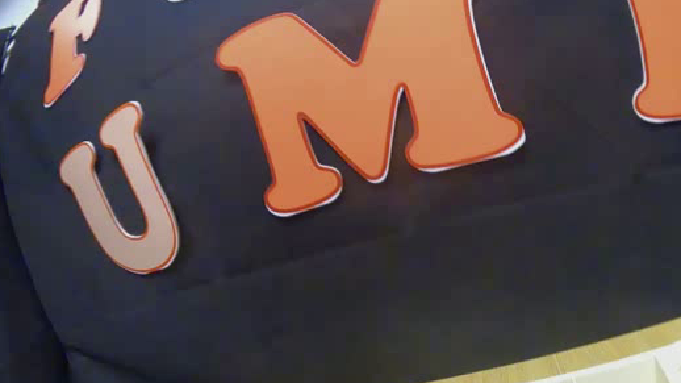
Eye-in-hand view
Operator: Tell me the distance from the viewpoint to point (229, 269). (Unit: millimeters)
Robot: The depth is 661 mm.
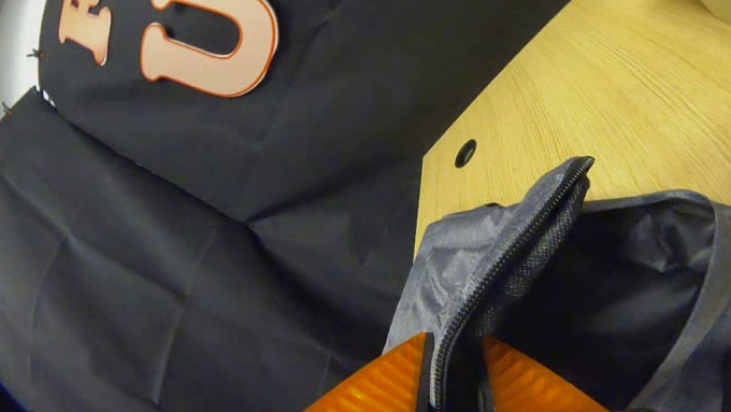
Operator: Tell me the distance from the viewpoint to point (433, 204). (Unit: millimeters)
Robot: The depth is 580 mm.
